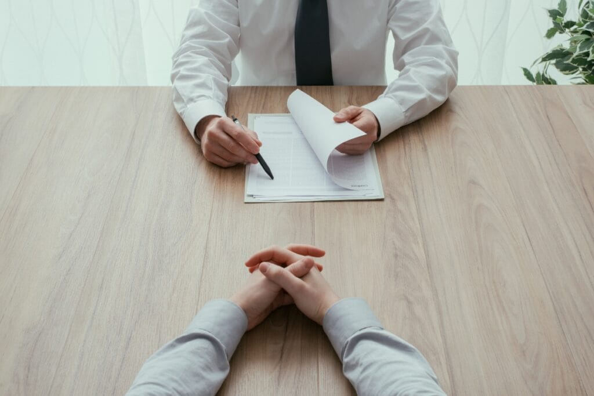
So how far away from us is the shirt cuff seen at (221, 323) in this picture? 1.24 m
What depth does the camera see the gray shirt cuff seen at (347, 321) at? 1.24 m
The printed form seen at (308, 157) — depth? 1.54 m
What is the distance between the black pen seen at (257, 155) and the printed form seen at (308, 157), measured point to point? 0.09 m
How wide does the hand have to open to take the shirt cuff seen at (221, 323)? 0.06 m
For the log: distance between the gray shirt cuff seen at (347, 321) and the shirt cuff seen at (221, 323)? 0.16 m
